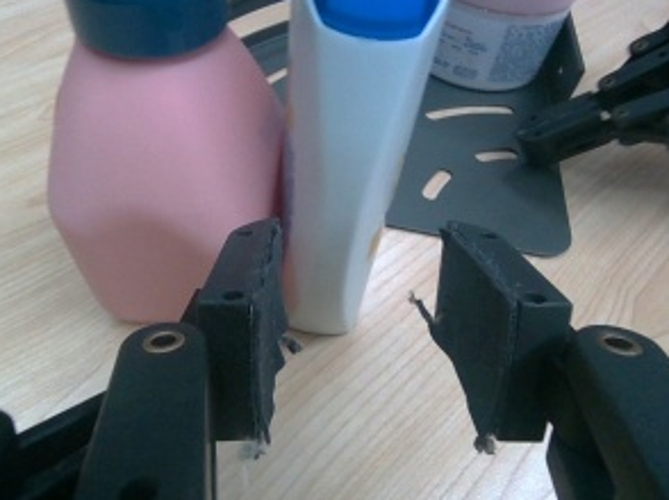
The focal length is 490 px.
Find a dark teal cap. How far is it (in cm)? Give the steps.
Position in the image: (144, 14)
Opposite edges: (69, 15), (226, 15)
Size in pixels = 226 - 69 = 157 px
Physical size ≈ 3.7 cm
Distance from the camera = focal length * physical size / size in pixels = 490 * 3.7 / 157 = 11.5 cm
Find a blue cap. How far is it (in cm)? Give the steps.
Position in the image: (374, 5)
Opposite edges: (317, 6), (435, 6)
Size in pixels = 435 - 317 = 118 px
Physical size ≈ 2.2 cm
Distance from the camera = focal length * physical size / size in pixels = 490 * 2.2 / 118 = 9.1 cm
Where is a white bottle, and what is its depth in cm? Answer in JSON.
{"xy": [365, 35], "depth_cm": 9.4}
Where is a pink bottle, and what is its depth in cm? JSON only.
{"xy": [167, 142], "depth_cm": 12.9}
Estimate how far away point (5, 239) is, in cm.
21.3
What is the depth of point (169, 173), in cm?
13.3
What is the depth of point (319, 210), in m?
0.132
